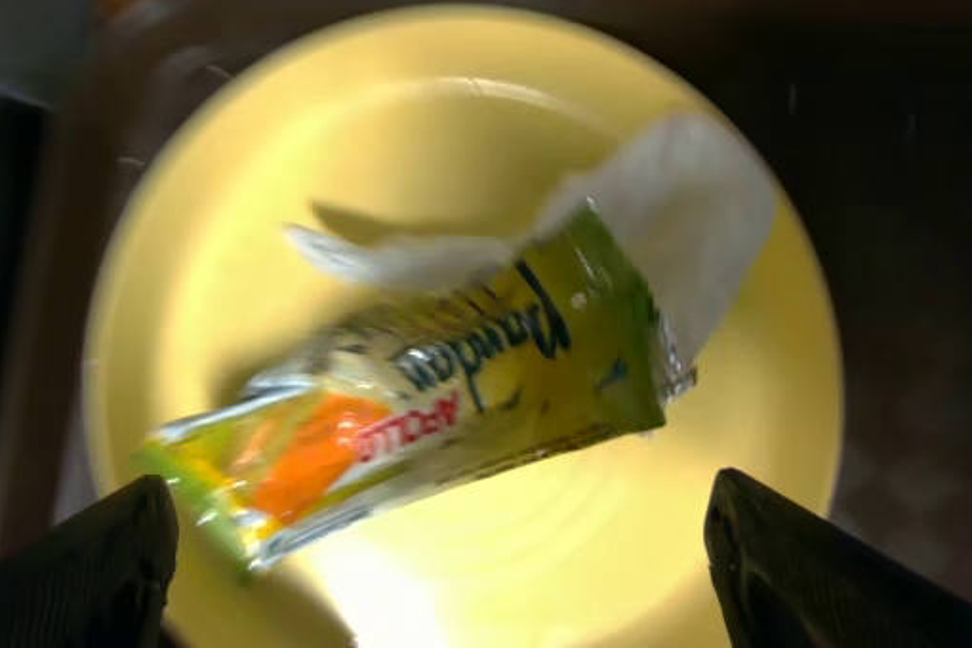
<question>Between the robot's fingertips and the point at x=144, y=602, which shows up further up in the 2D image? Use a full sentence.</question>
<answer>The robot's fingertips are further up in the 2D image.</answer>
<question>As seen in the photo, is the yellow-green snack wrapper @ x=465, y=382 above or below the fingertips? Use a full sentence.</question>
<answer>The yellow-green snack wrapper @ x=465, y=382 appears above the fingertips in the photo.</answer>
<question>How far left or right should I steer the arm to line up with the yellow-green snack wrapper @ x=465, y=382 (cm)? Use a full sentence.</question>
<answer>Compared with the fingertips, the yellow-green snack wrapper @ x=465, y=382 sits off to the side by 0.8 cm right.</answer>
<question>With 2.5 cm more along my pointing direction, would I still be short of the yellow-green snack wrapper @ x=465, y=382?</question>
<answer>yes</answer>
